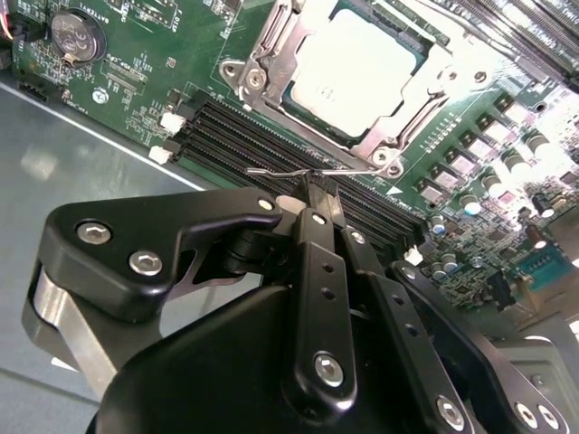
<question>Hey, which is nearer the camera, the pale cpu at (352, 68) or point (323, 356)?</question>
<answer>Point (323, 356)</answer>
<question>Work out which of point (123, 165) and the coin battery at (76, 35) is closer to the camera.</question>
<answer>The coin battery at (76, 35)</answer>
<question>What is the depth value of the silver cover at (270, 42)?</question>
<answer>0.148 m</answer>
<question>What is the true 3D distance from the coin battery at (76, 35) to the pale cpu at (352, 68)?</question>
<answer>0.122 m</answer>
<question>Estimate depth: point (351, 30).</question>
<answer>0.140 m</answer>
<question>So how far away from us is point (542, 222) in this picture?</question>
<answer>0.193 m</answer>
